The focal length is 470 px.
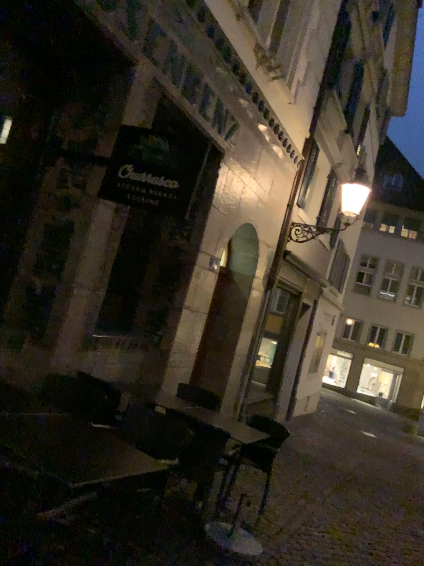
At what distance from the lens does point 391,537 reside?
453cm

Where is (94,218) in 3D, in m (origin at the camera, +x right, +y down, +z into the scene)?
(-0.93, -0.46, 3.73)

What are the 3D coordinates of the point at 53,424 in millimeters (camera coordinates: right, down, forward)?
(-778, 725, 2291)

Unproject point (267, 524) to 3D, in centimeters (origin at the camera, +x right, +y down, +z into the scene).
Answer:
(48, 211, 399)

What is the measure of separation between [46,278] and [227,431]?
1.92 meters

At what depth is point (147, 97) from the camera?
13.1 feet

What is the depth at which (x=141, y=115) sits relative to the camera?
392 cm

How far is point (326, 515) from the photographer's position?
4.65m

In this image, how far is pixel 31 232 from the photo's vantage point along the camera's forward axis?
12.4 feet

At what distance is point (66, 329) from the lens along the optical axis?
12.3ft

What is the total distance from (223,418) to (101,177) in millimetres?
2344

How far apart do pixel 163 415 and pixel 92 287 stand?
4.30 ft

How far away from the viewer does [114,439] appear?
7.75 feet

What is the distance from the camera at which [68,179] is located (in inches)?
149

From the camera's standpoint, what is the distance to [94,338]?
14.7 ft
